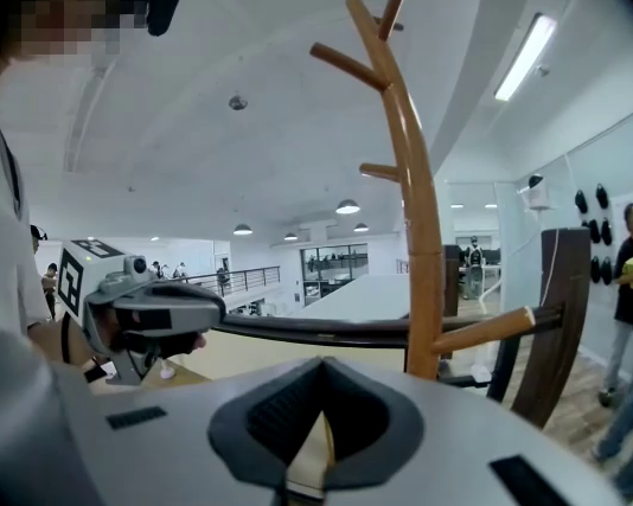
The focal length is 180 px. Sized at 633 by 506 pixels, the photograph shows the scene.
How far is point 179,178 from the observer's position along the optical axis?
3.527 meters

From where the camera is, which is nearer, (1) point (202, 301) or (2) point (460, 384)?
(1) point (202, 301)

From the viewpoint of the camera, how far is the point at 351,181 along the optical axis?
454.5 centimetres

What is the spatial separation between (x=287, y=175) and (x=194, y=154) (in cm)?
205.4

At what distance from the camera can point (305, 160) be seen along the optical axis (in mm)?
3617

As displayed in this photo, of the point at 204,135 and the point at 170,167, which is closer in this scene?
the point at 204,135

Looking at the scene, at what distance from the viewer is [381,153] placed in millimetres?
3401

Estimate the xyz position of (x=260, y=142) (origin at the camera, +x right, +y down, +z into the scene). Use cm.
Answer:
(-103.5, -202.0, 296.3)

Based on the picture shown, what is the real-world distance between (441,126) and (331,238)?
5.762m

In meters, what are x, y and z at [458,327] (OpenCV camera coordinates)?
(0.401, 0.207, 0.396)

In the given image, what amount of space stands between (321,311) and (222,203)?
4768 mm

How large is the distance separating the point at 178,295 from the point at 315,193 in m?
5.230

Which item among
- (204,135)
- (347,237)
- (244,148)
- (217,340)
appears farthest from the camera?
(347,237)

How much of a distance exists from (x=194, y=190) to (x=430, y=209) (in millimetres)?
5448

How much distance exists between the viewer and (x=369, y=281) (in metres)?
2.056

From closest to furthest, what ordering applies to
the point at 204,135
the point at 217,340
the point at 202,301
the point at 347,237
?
the point at 202,301 < the point at 217,340 < the point at 204,135 < the point at 347,237

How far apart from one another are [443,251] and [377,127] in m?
2.466

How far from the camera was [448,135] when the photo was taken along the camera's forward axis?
1123 mm

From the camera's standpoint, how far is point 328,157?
354.8 cm

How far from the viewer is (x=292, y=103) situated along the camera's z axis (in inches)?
87.18

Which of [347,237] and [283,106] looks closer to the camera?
[283,106]

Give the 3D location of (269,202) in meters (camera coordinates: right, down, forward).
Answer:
(-1.438, -1.572, 5.360)

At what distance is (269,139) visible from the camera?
2.907 m
